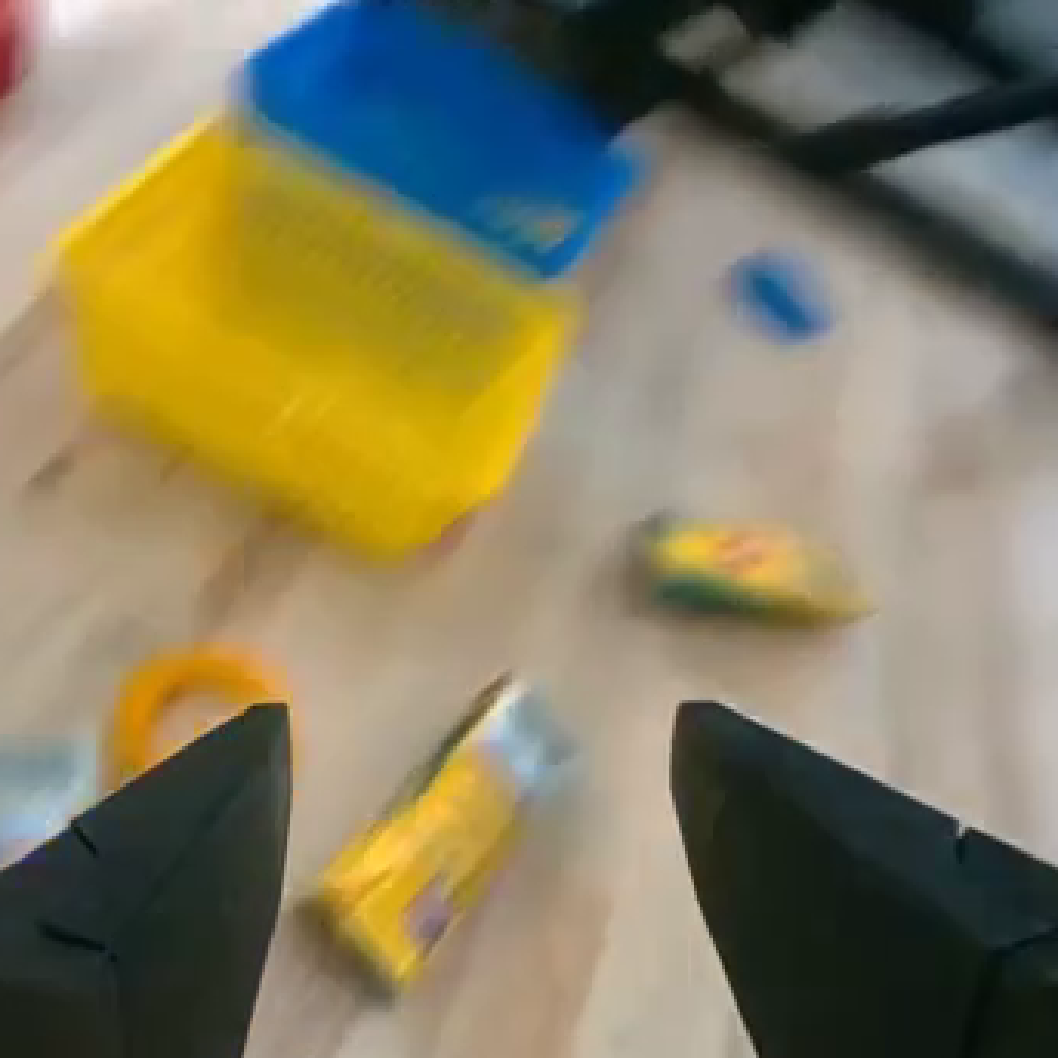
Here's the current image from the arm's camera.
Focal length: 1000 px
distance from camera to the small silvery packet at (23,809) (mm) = 231
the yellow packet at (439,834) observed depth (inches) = 10.4
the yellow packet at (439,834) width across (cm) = 3.3
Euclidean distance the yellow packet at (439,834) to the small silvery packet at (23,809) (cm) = 10.5
